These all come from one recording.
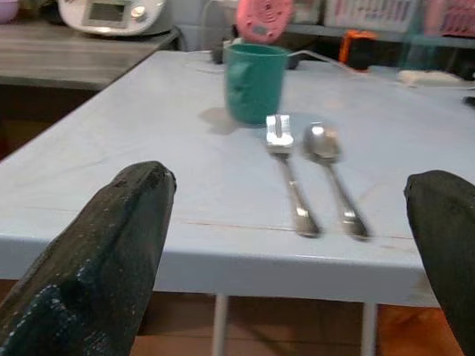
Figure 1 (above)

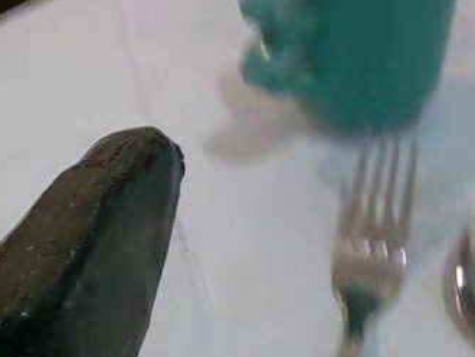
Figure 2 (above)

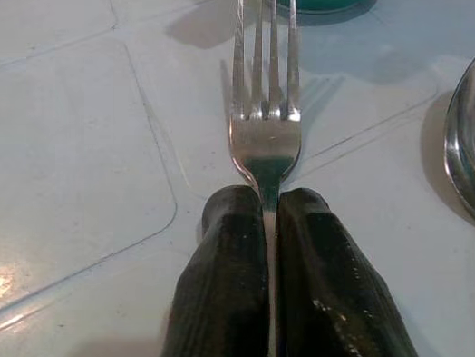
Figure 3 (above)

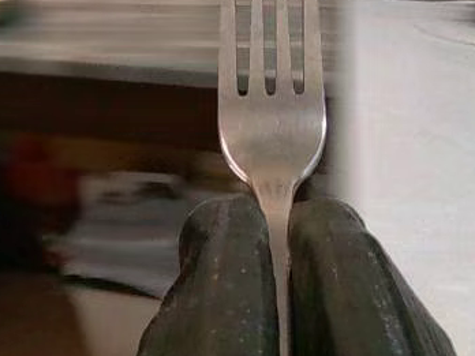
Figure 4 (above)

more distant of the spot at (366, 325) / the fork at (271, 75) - The fork at (271, 75)
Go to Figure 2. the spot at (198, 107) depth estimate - 28.2 centimetres
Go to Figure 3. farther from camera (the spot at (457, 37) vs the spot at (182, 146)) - The spot at (457, 37)
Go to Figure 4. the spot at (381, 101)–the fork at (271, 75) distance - 29.6 centimetres
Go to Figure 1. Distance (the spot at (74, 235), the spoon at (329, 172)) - 32.9 centimetres
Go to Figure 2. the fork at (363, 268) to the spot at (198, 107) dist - 12.6 centimetres
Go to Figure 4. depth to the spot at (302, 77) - 12.2 centimetres
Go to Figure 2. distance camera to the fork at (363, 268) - 19.3 centimetres
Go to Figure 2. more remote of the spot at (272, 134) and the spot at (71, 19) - The spot at (71, 19)
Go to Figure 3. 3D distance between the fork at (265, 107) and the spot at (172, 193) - 4.3 centimetres
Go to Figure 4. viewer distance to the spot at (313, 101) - 11.8 centimetres
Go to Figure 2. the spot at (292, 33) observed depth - 20.8 centimetres
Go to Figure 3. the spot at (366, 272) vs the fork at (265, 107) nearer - The spot at (366, 272)
